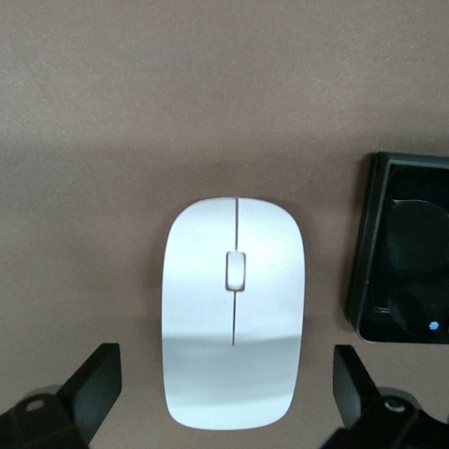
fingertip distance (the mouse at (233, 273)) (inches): 2
